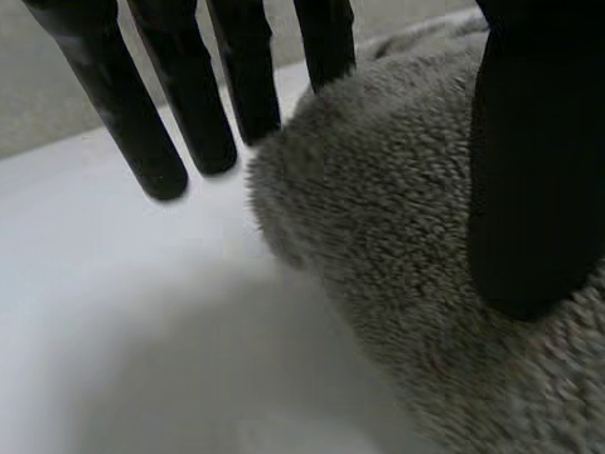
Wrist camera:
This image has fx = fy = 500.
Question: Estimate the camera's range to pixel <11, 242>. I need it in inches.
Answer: 16.0 inches

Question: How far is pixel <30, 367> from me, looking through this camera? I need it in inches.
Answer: 11.8 inches

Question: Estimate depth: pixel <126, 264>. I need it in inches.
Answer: 14.7 inches

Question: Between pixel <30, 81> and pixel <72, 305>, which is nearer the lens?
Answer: pixel <72, 305>

